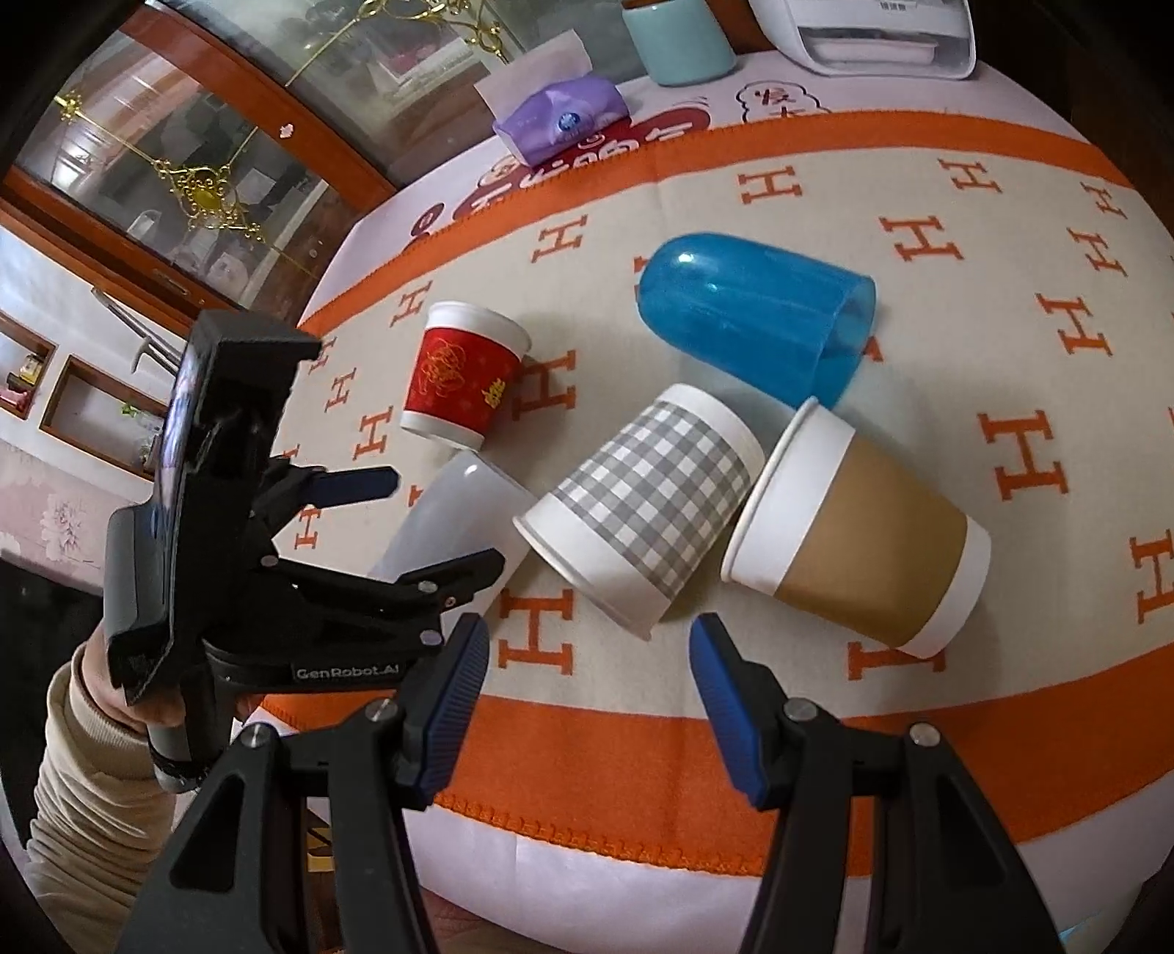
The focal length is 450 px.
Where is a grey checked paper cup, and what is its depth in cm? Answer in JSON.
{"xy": [637, 514], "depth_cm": 14.9}
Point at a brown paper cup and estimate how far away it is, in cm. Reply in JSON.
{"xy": [841, 534], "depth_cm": 11.7}
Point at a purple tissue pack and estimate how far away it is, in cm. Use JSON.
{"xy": [556, 120], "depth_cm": 34.5}
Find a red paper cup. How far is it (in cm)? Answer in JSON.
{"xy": [470, 349], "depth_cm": 23.3}
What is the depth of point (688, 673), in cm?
18.2
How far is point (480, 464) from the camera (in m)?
0.204
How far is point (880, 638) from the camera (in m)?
0.123
